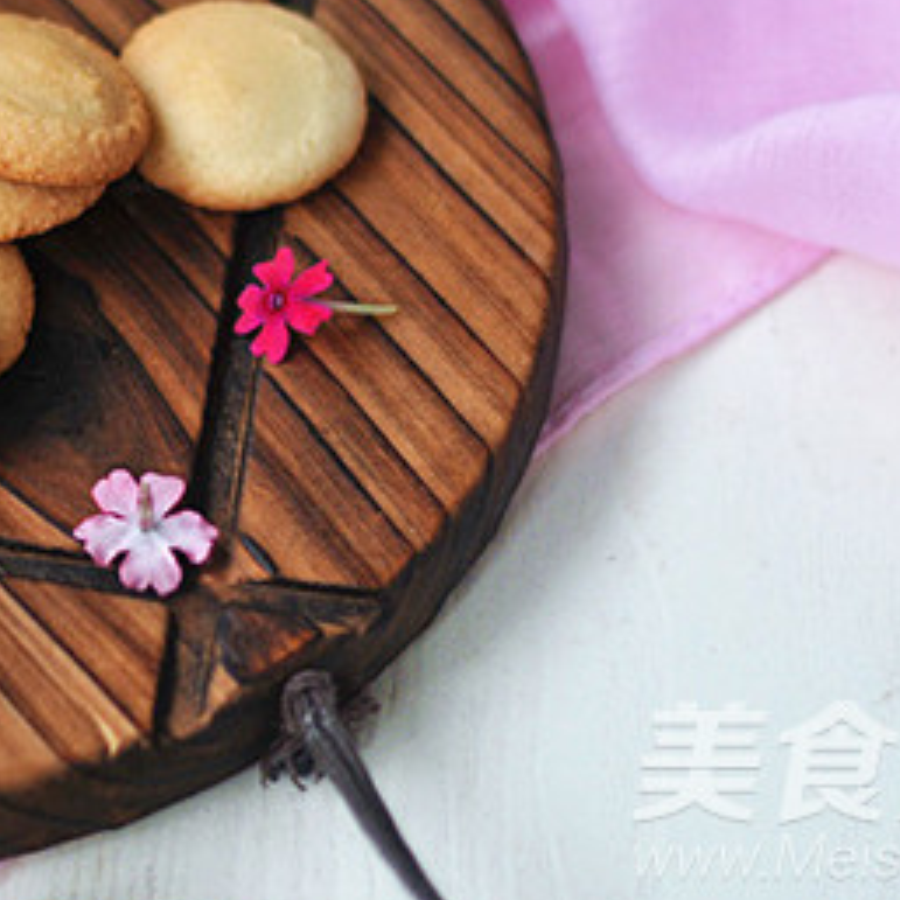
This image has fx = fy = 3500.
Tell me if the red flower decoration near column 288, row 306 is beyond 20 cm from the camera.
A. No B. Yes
B

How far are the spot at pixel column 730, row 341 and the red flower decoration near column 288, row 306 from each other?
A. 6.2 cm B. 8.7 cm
B

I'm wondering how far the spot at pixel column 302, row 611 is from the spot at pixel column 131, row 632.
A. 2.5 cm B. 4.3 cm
A

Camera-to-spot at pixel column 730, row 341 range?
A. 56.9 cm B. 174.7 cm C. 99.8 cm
A

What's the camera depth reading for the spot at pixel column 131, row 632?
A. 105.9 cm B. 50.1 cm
B

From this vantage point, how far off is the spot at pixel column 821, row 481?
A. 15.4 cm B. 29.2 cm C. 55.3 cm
C

